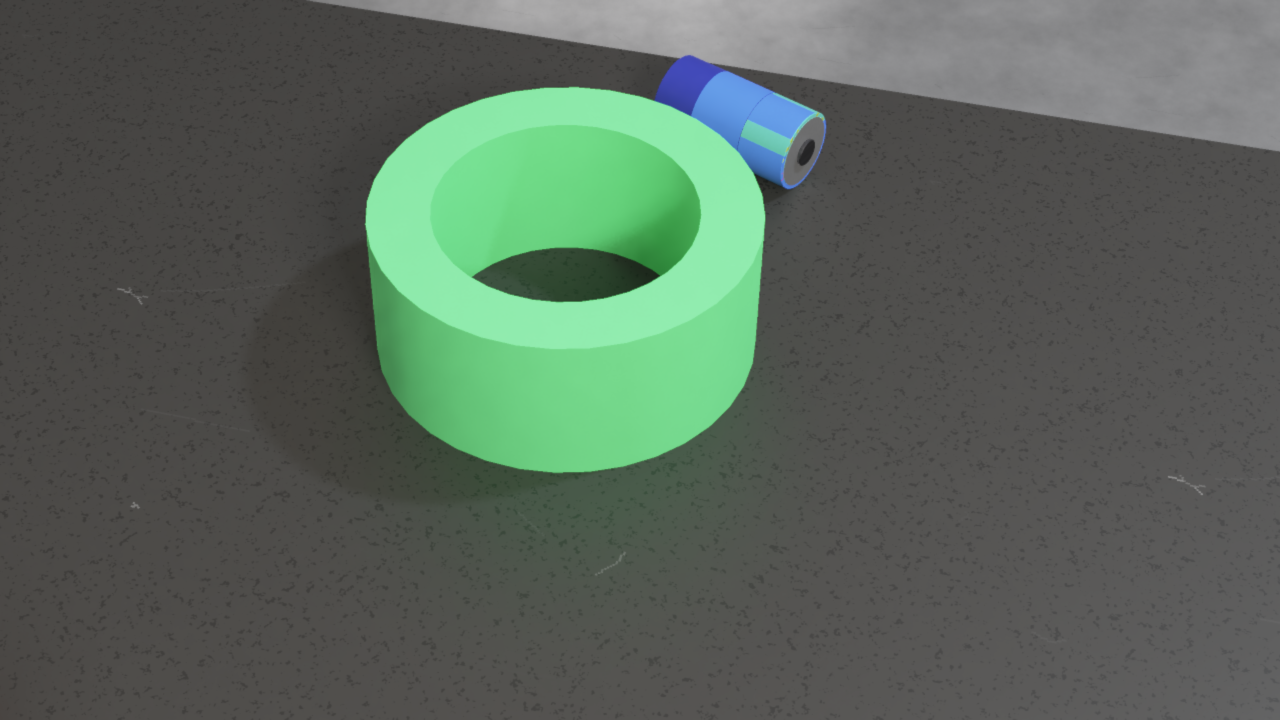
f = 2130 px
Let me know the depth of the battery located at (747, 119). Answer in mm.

Around 668 mm

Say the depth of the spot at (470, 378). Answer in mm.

Around 574 mm

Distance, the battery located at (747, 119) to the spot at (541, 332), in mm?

Around 139 mm

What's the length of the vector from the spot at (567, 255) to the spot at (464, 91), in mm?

Around 89 mm

